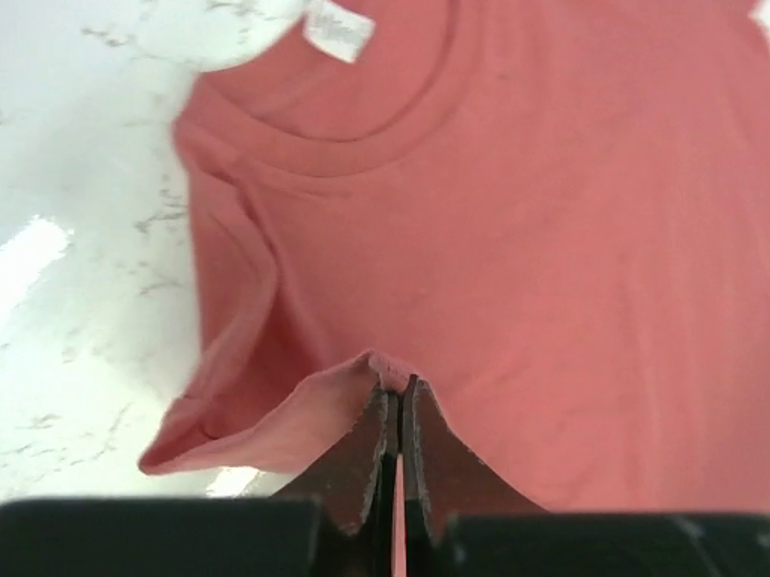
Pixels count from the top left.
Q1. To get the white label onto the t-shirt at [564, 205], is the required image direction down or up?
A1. down

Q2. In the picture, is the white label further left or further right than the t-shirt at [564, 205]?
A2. left

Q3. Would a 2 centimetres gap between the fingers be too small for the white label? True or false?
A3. true

